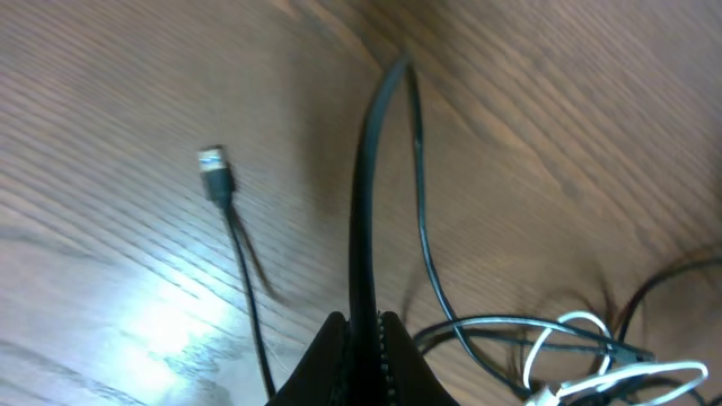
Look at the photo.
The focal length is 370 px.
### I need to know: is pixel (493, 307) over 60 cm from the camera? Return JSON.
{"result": false}

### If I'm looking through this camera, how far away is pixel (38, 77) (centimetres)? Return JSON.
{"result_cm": 19.6}

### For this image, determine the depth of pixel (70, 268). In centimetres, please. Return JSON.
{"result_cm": 20.6}

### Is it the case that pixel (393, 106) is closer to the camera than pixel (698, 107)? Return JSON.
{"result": true}

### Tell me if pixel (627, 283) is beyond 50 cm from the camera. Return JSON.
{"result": false}

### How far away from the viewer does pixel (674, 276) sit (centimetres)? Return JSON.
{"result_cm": 31.0}

